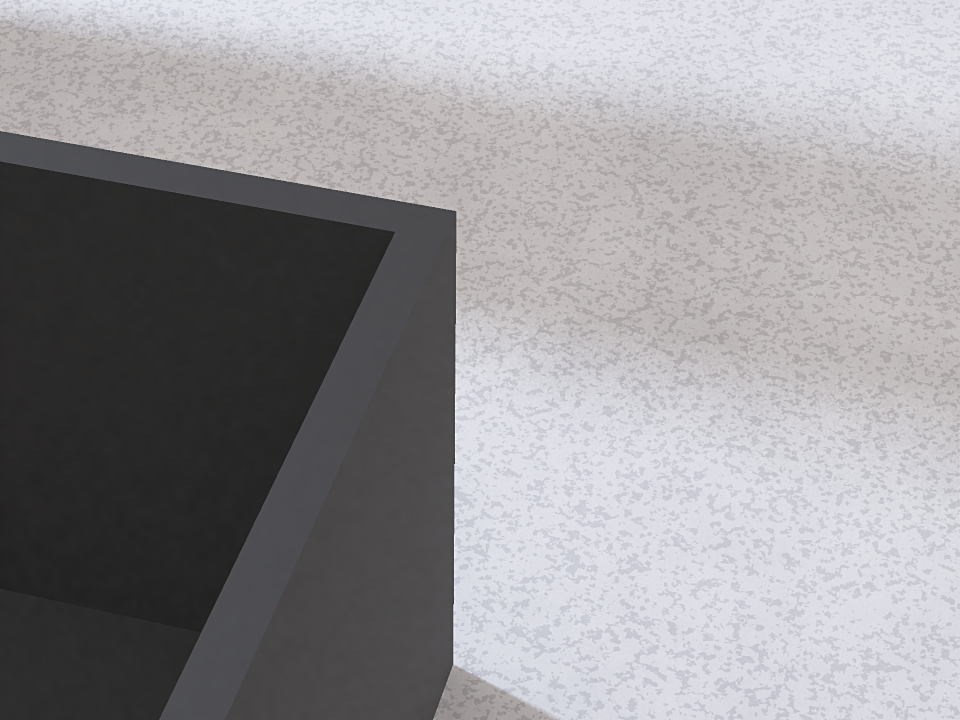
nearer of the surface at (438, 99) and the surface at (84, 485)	the surface at (84, 485)
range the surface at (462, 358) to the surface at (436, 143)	0.089 meters
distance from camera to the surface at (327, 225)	0.376 meters
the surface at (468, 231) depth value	0.567 meters
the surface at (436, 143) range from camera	0.596 meters
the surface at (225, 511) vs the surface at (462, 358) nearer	the surface at (225, 511)
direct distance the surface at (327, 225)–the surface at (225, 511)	0.081 meters
